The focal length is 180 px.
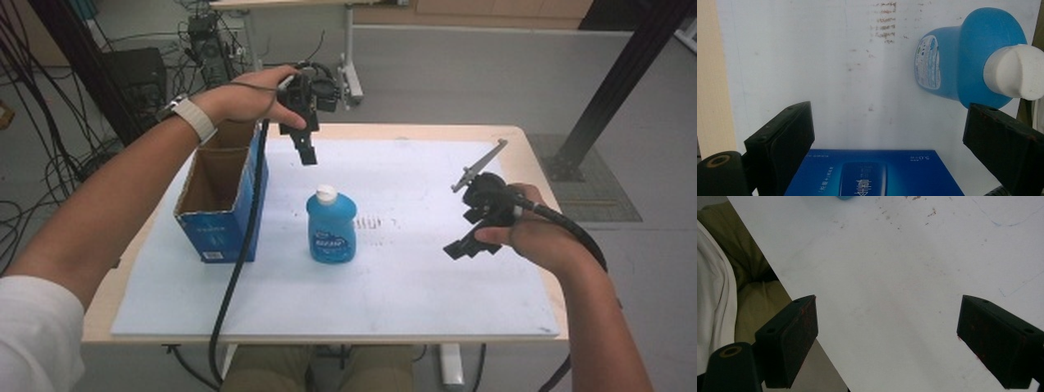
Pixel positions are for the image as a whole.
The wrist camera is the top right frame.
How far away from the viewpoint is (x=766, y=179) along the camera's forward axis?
0.062m

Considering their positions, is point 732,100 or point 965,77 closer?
point 965,77

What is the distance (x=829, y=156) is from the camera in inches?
11.70

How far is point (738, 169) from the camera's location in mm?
54

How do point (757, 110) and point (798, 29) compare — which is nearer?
point (798, 29)

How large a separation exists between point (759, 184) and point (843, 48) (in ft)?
0.815

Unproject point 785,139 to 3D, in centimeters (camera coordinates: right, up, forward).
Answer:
(-3.3, -1.6, 6.9)

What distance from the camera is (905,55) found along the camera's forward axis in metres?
0.288

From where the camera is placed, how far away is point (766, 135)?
63 millimetres

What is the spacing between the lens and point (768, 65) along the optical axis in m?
0.289

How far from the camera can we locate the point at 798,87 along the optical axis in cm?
29.7

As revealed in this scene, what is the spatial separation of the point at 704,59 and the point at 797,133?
1.079ft

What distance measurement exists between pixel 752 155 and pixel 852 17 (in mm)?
261

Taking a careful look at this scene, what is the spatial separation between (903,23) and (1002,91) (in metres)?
0.205

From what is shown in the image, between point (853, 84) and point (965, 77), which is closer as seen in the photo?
point (965, 77)

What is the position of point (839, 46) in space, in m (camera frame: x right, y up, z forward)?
(-0.049, 0.083, 0.284)

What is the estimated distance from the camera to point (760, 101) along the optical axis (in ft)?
0.987
